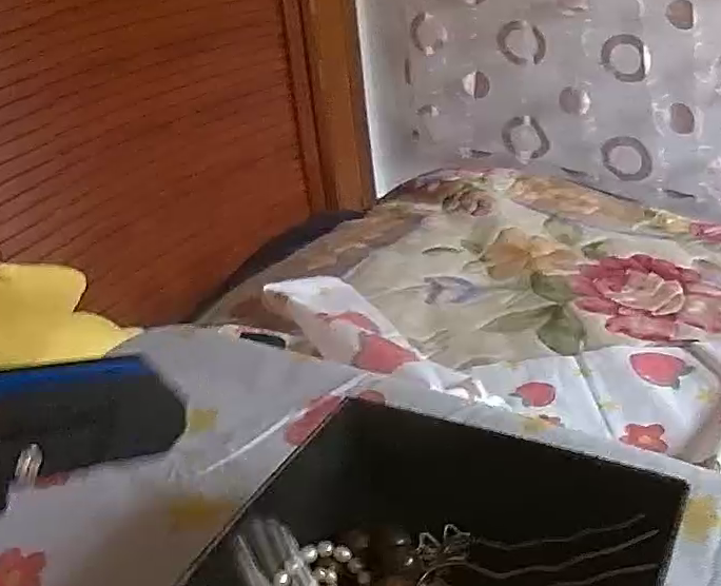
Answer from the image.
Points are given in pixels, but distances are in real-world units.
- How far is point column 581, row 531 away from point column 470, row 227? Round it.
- 99cm
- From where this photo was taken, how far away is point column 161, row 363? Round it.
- 42cm
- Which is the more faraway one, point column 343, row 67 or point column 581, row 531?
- point column 343, row 67
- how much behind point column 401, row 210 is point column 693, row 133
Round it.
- 43cm
